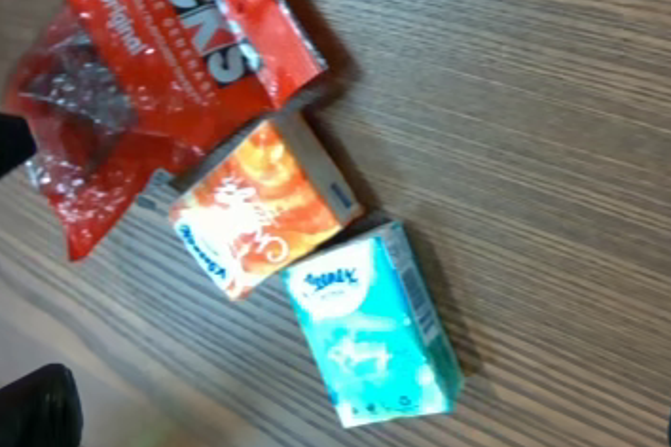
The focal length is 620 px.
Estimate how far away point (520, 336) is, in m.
0.241
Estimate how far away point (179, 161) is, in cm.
27.7
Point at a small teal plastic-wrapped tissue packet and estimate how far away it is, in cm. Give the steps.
Location: (357, 288)
Edge pixels: (338, 245), (408, 415)
Apparent span = sqrt((408 - 338)**2 + (415 - 245)**2) = 184 px
Actual span ~ 7.2 cm
Distance from the camera = focal length * actual span / apparent span = 620 * 7.2 / 184 = 24.3 cm
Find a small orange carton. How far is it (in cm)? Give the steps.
Location: (273, 201)
Edge pixels: (227, 157), (297, 258)
Apparent span = sqrt((297 - 227)**2 + (258 - 157)**2) = 123 px
Actual span ~ 5.0 cm
Distance from the camera = focal length * actual span / apparent span = 620 * 5.0 / 123 = 25.2 cm
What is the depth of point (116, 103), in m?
0.260
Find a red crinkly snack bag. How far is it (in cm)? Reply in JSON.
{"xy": [173, 55], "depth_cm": 24.7}
